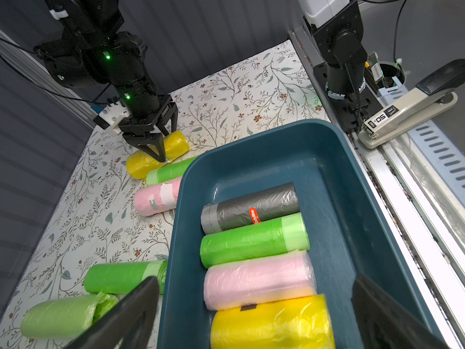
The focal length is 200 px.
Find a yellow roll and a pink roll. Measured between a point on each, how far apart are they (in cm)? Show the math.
Yellow roll: at (291, 324), depth ~ 19.0 cm
Pink roll: at (276, 278), depth ~ 21.1 cm
Gap across the image ~ 3.4 cm
Depth gap = 21.1 - 19.0 = 2.1 cm
Straight-line distance = sqrt(gap across the image**2 + depth gap**2) = sqrt(3.4**2 + 2.1**2) = 4.0 cm
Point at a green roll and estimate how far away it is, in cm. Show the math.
Pixel: (278, 235)
Opposite edges: (200, 254), (306, 230)
Size in the image = sqrt((306 - 200)**2 + (254 - 230)**2) = 109 px
Real size ~ 14.5 cm
Depth = focal length * real size / size in the image = 200 * 14.5 / 109 = 26.6 cm
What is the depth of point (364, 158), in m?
0.310
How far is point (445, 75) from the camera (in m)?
0.262
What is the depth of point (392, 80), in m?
0.364
